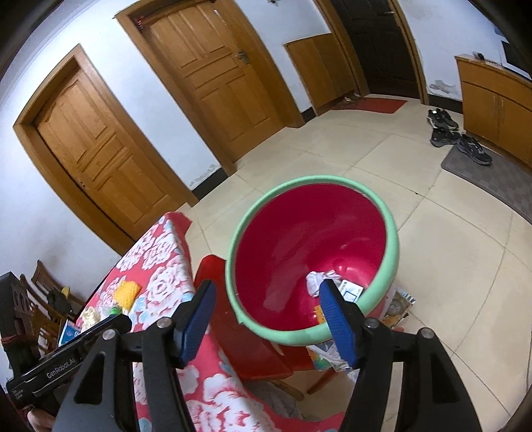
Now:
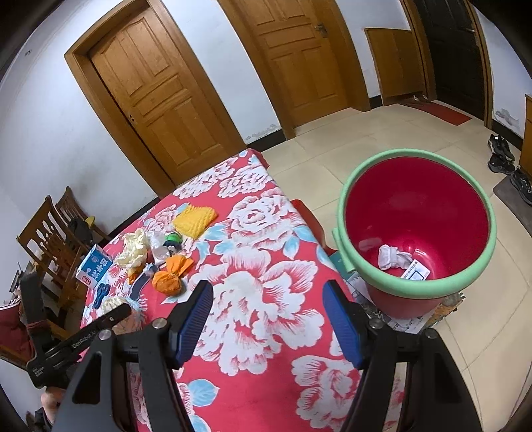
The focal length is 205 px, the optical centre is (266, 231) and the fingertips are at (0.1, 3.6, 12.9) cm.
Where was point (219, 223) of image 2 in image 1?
[141, 295]
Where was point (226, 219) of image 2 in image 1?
[145, 291]
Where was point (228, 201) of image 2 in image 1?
[148, 273]
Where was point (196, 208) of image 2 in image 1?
[126, 283]
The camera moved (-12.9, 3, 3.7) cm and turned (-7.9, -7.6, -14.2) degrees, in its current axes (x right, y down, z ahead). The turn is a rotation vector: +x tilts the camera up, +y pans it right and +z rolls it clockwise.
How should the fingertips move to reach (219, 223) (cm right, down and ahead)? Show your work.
In image 1: (141, 295)
Lens distortion: too large to triangulate
Depth by eye ≈ 31.5 cm
Right of the camera ≈ -7.4 cm
Down from the camera ≈ -1.1 cm
Offset = (right, down, depth) − fingertips = (-7.4, -1.1, 31.5) − (0.1, 3.6, 12.9) = (-7.5, -4.7, 18.6) cm
If I closed now, would that point be between the fingertips? no
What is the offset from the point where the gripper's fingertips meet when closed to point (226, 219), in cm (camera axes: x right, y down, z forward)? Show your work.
In image 1: (145, 291)
Lens distortion: too large to triangulate
Depth by eye ≈ 31.5 cm
Right of the camera ≈ -6.3 cm
Down from the camera ≈ -1.8 cm
Offset = (right, down, depth) − fingertips = (-6.3, -1.8, 31.5) − (0.1, 3.6, 12.9) = (-6.4, -5.4, 18.6) cm
If I closed now, would that point be between the fingertips? no
